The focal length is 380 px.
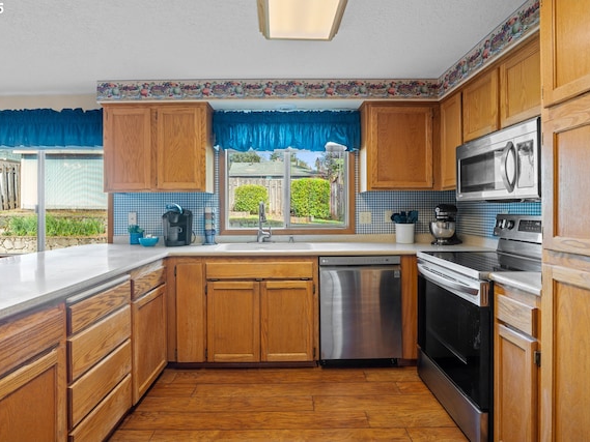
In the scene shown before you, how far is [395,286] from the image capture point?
273 cm

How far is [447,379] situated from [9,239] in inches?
147

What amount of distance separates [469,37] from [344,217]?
1659mm

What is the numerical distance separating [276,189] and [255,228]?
0.39 meters

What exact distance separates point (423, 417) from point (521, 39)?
6.88 ft

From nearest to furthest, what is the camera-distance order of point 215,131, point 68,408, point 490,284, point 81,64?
point 68,408 → point 490,284 → point 81,64 → point 215,131

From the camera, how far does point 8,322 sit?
1148mm

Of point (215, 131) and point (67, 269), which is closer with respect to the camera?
point (67, 269)

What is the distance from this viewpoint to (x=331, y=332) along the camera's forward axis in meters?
2.74

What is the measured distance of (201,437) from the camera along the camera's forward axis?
1939 mm

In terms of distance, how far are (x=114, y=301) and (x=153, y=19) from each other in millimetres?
1496

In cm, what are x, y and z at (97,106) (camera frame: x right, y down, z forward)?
(-168, -98, 324)

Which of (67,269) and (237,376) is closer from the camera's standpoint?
(67,269)

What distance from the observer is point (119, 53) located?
245cm

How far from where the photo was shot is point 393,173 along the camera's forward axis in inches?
120

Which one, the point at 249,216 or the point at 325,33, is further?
the point at 249,216

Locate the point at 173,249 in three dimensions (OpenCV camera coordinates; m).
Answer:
(-0.89, 0.21, 2.80)

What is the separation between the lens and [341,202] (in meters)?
3.45

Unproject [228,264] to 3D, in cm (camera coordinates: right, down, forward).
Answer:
(-48, 31, 273)

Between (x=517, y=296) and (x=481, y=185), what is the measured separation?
918 millimetres

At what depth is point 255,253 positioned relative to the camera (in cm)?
270

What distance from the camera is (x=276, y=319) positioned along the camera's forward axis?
8.97 ft

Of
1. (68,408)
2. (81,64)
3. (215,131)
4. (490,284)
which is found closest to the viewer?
(68,408)
